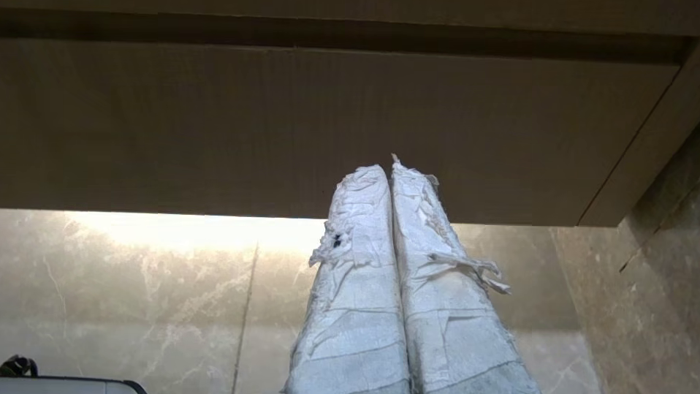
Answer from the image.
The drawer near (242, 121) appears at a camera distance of 52.8 centimeters.
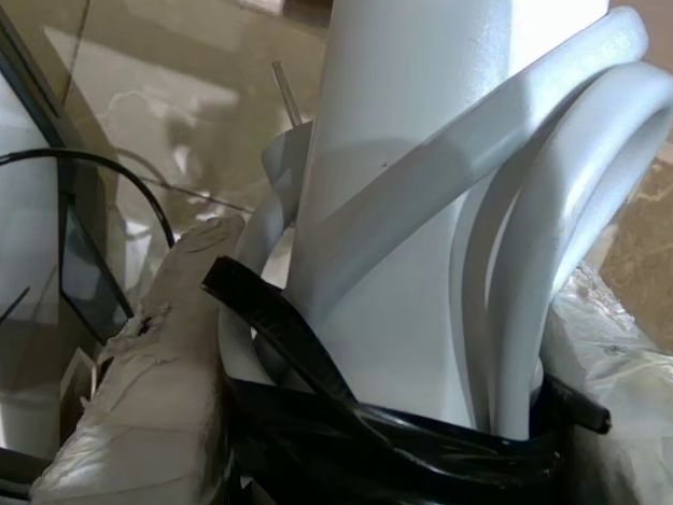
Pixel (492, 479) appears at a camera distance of 8.4 centimeters.
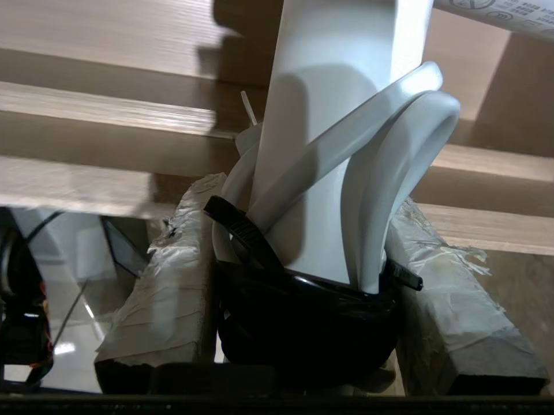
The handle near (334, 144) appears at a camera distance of 8.8 centimeters.
